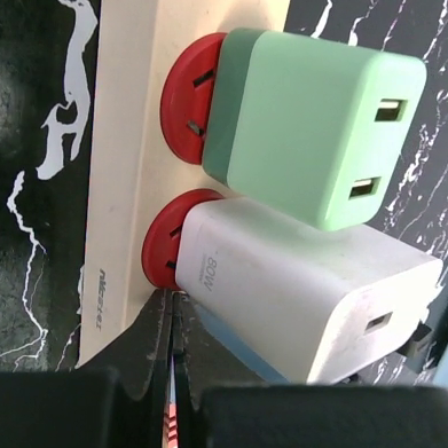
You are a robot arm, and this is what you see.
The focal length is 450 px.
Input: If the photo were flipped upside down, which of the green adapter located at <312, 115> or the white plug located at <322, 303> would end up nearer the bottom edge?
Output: the green adapter
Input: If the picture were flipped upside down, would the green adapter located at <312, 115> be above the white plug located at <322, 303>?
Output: no
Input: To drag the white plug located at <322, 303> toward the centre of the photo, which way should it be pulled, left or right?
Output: left
